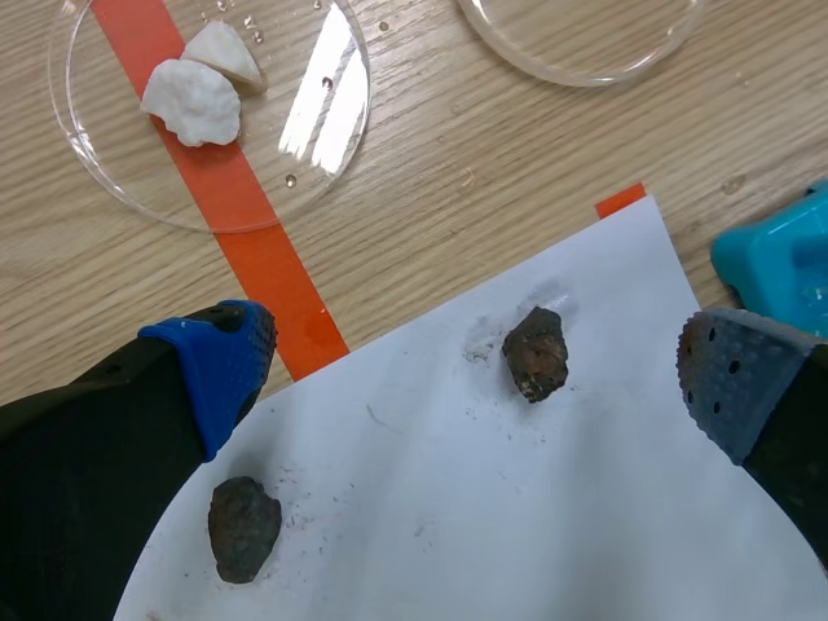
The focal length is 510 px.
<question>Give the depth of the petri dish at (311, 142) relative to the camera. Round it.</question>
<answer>6in</answer>
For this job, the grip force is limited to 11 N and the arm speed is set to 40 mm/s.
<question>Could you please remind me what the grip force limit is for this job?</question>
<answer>The grip force limit is 11 N.</answer>
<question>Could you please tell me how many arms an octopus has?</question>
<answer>An octopus has eight arms.</answer>
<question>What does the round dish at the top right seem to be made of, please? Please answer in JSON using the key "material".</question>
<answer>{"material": "clear plastic or glass"}</answer>
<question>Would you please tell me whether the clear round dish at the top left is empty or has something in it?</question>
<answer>It has white, chalky-looking lumps in it.</answer>
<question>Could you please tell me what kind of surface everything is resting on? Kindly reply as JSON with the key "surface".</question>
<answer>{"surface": "light wood-grain tabletop"}</answer>
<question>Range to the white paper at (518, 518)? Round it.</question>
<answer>7in</answer>
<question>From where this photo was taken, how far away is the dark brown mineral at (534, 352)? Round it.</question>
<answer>6in</answer>
